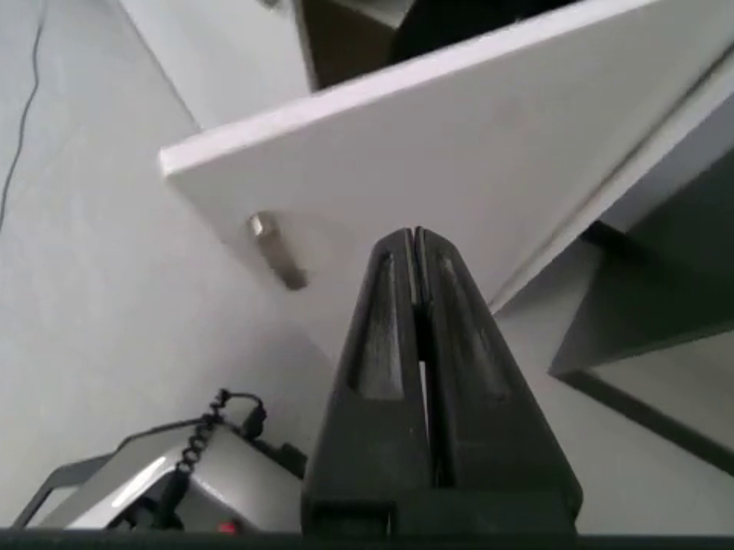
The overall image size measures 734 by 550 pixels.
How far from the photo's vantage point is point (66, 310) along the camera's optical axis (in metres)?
1.049

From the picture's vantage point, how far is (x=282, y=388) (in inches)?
38.31

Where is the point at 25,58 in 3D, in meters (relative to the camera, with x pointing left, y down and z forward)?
(0.850, -0.540, 1.252)

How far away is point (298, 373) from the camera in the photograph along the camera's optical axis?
0.974 metres

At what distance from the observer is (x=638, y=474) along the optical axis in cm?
88.9

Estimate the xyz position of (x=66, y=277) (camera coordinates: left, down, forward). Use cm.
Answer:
(63.4, 0.5, 106.4)

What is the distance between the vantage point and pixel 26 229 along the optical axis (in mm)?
1103

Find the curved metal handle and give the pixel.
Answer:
[277,252]

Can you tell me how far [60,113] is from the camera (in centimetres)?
119.3

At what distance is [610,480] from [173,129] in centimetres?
116.7

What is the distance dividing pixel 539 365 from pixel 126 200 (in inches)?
37.18

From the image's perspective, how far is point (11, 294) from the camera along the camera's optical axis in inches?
42.19

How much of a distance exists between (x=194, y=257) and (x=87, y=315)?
24.8cm

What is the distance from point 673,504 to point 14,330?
1.328 metres

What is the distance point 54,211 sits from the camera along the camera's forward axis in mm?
1111
